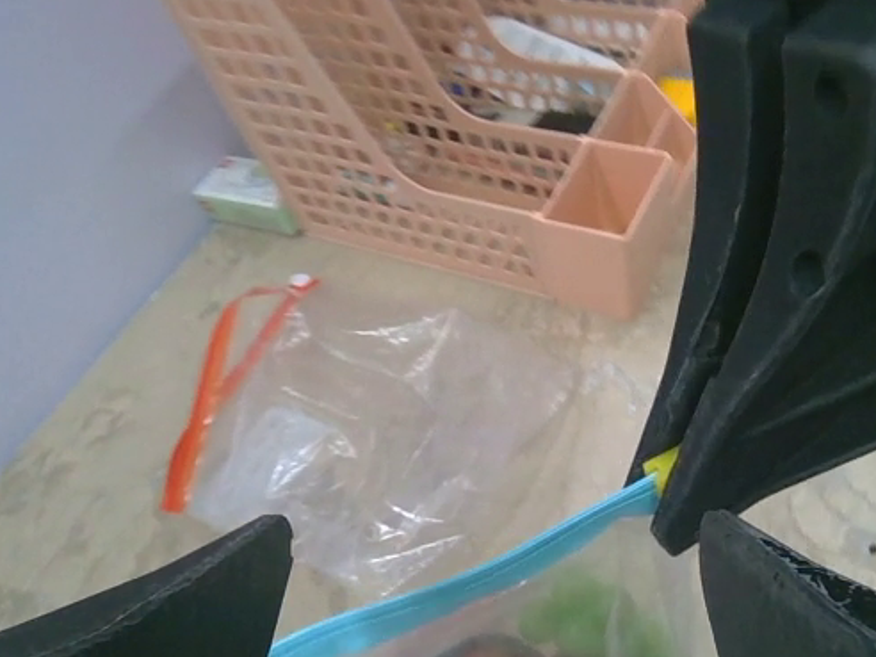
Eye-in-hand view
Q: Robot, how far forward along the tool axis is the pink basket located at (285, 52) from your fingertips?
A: The forward offset of the pink basket located at (285, 52) from the gripper's fingertips along the tool axis is 15.3in.
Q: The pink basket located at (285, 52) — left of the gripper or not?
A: yes
